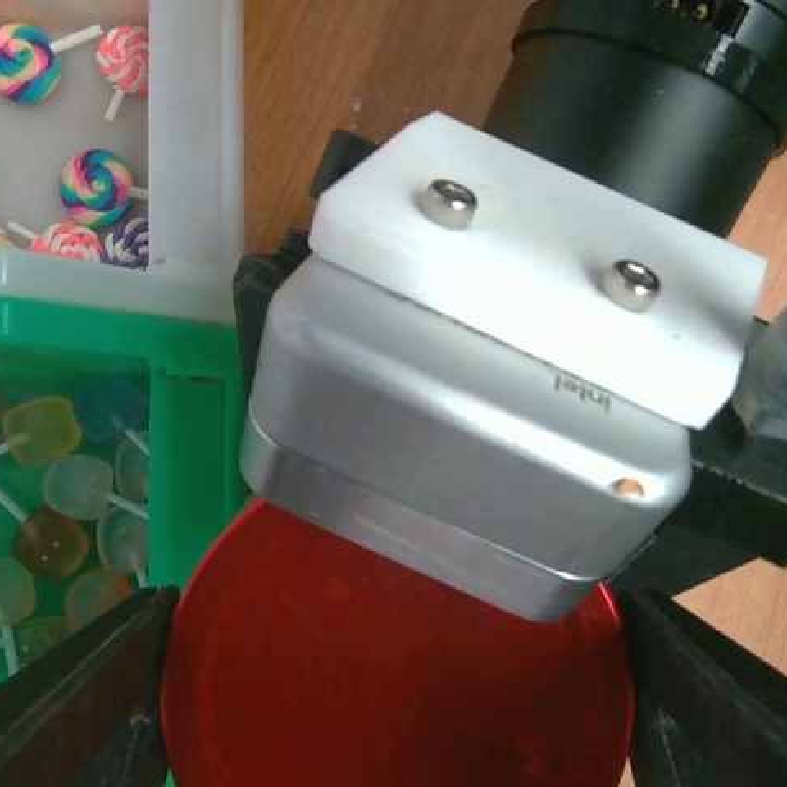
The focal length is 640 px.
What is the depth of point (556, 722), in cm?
8.3
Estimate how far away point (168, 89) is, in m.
0.173
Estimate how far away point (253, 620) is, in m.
0.085
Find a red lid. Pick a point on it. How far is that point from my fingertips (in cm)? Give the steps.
Where the fingertips would meet: at (400, 628), depth: about 9.5 cm
Red lid: at (327, 664), depth: about 8.5 cm
Ahead = object depth - fingertip depth = 8.5 - 9.5 = -1.0 cm
Right of the fingertips: about -1.0 cm
Down from the fingertips: about 0.1 cm
Distance = sqrt(ahead^2 + right^2 + down^2) = sqrt((-1.0)^2 + (-1.0)^2 + 0.1^2) = 1.4 cm
